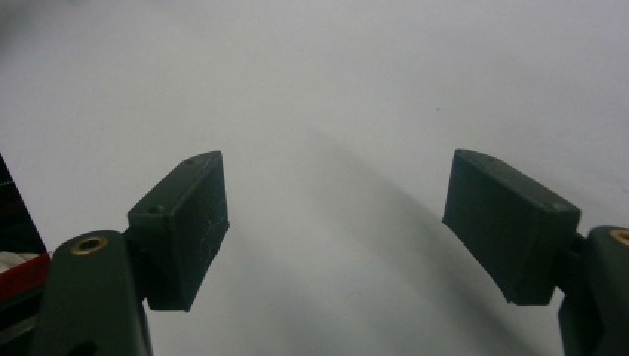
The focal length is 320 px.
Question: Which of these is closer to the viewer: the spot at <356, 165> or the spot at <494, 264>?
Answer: spot at <494, 264>

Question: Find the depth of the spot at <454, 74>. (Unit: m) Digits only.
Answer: 0.144

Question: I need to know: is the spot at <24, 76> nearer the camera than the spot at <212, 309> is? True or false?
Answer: False.

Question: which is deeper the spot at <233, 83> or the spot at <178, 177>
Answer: spot at <233, 83>

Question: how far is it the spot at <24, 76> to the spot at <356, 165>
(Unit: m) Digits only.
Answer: 0.307

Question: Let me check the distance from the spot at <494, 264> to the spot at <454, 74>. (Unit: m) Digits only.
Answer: 0.093

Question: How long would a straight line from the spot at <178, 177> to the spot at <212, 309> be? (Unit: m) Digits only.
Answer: 0.079

